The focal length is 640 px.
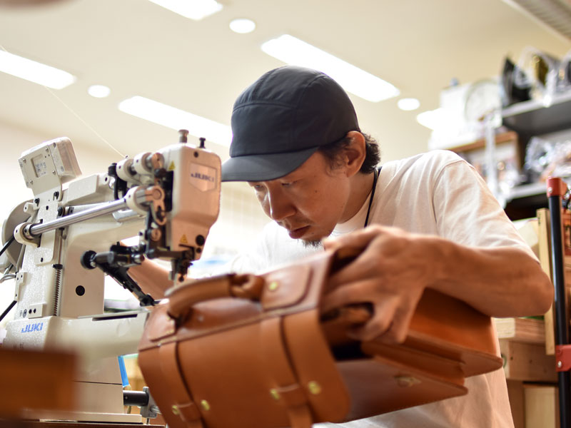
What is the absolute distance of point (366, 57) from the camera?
5.21 metres

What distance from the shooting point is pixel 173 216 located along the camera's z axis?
1.26 metres

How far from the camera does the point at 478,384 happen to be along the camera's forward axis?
4.54 ft

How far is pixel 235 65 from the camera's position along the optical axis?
5332 mm

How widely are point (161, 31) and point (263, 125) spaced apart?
142 inches

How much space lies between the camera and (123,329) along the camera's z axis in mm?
1285

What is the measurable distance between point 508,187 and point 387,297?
278 cm

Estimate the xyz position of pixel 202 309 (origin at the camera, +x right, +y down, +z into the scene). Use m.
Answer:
(-0.12, 0.14, 0.96)

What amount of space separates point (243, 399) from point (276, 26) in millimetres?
4206

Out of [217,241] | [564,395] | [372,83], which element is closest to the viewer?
[564,395]

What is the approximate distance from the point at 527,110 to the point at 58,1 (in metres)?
3.05

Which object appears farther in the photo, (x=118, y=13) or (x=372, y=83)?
(x=372, y=83)

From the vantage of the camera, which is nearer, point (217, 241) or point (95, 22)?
point (95, 22)

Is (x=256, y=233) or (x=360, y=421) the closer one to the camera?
(x=360, y=421)

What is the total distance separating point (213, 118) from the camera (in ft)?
21.0

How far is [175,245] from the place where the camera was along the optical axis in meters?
1.25

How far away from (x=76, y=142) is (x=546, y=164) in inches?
203

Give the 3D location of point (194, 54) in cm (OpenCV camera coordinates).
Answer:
(-73, -127, 511)

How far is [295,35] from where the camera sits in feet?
16.0

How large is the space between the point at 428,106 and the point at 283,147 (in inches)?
200

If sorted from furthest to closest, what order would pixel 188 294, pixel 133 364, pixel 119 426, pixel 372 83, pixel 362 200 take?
pixel 372 83 → pixel 133 364 → pixel 362 200 → pixel 119 426 → pixel 188 294

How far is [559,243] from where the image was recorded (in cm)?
227

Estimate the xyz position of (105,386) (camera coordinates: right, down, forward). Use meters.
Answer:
(-0.40, 0.39, 1.45)
